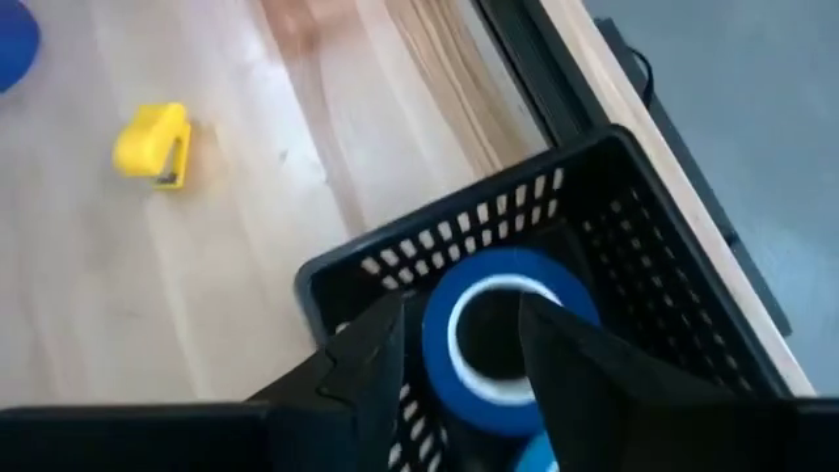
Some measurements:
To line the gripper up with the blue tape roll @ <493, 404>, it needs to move 1.2 cm to the right.
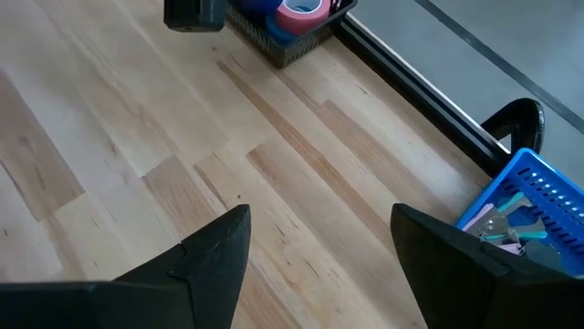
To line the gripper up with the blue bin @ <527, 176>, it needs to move 20.3 cm to the right.
